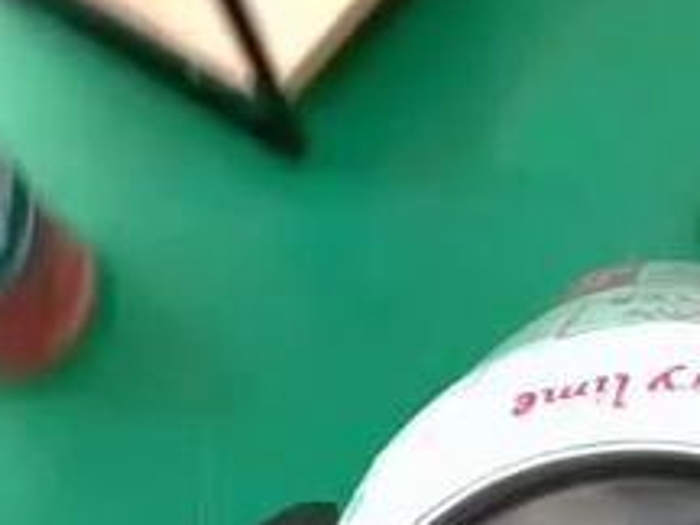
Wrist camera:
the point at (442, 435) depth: 8.7 centimeters
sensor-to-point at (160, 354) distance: 39.9 centimeters
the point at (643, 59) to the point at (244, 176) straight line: 16.6 centimeters
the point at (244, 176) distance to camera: 42.7 centimeters
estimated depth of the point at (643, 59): 42.4 centimeters
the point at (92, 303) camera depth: 41.2 centimeters
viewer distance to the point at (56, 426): 39.3 centimeters
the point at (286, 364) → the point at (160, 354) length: 4.6 centimeters
